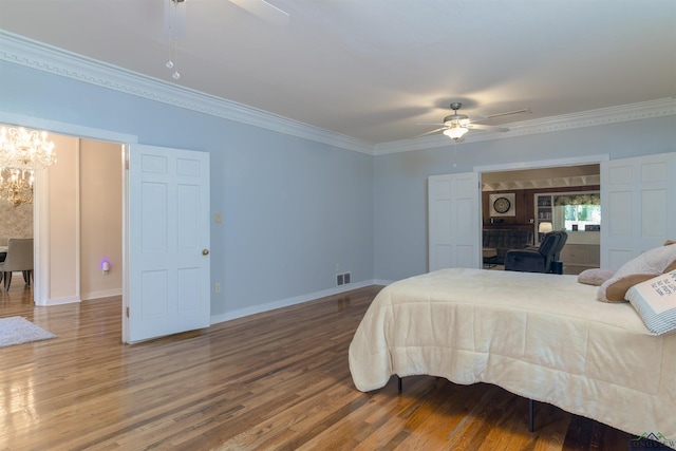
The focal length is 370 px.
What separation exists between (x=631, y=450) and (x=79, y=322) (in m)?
5.33

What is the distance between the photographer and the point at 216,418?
228cm

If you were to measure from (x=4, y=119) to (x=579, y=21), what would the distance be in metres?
4.54

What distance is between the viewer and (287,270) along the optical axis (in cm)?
546

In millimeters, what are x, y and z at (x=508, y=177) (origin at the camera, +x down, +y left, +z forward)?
(-1261, -4527, 9883)

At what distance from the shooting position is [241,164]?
483cm

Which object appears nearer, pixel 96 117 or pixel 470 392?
pixel 470 392

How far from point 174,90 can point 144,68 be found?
486mm

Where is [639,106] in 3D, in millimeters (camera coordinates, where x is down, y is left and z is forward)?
(-1509, -3812, 4707)

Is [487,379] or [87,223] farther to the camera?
[87,223]

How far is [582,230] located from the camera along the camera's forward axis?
969cm

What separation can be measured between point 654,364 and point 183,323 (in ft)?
13.0

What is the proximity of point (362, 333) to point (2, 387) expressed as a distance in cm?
264

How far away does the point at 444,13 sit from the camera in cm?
264

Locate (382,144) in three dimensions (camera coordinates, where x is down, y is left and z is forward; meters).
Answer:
(-1.51, -0.83, 6.93)

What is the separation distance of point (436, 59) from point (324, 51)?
1034mm

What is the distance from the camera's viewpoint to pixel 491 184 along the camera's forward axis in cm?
1065

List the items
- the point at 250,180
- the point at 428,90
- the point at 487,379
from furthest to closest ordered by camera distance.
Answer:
the point at 250,180 > the point at 428,90 > the point at 487,379

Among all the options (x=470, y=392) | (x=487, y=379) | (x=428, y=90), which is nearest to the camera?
(x=487, y=379)

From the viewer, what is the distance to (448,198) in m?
6.14

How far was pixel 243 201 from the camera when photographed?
4844 millimetres

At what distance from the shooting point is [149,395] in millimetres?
2586

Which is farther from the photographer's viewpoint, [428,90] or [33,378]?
[428,90]
